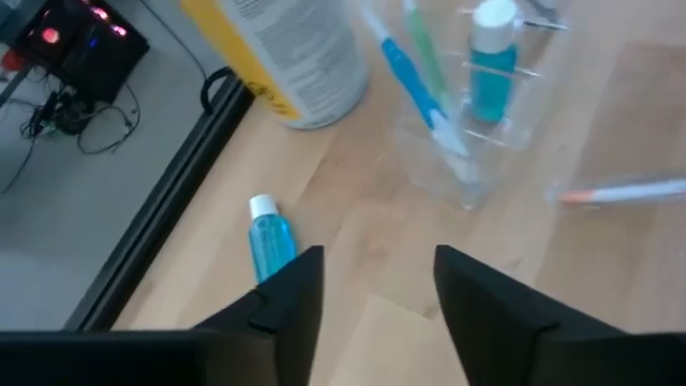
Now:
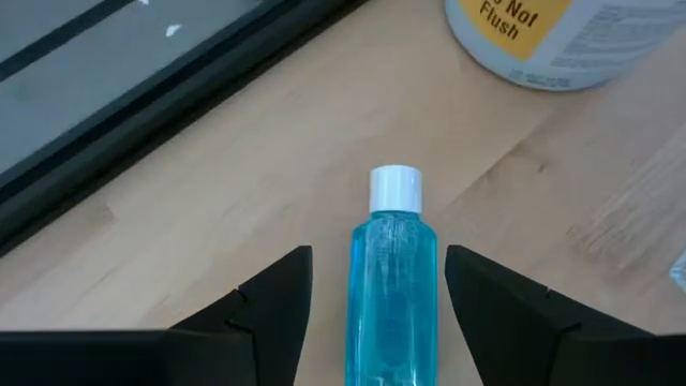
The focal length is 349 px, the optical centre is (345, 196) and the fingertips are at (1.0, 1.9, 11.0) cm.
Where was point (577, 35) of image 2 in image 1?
[304, 101]
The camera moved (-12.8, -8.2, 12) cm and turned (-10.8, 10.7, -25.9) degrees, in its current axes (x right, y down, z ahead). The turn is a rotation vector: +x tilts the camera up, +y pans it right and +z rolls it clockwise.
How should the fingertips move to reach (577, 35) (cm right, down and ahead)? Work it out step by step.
Match in image 1: (304, 101)
Lens distortion: small
With the camera's turn undone = (304, 101) rotated by (10.8, -10.7, 25.9) degrees = (299, -1)
Shift in x = 299 - 577 = -278 px
Pixels from centre = 299 - 345 = -46 px
Depth = (focal length * move right - pixels from centre * move ahead) / shift = (349 * (-12.8) - (-46) * 12) / (-278) = (-4467.2 - (-552)) / (-278) = -3915.2 / (-278) = 14.1 cm
Right of the camera ~ 9.5 cm
Down from the camera ~ -6.6 cm
From the fingertips = (right, down, depth) - fingertips = (9.5, -6.6, 14.1) - (1.0, 1.9, 11.0) = (8.5, -8.5, 3.1) cm
Is that point where the fingertips would close? no
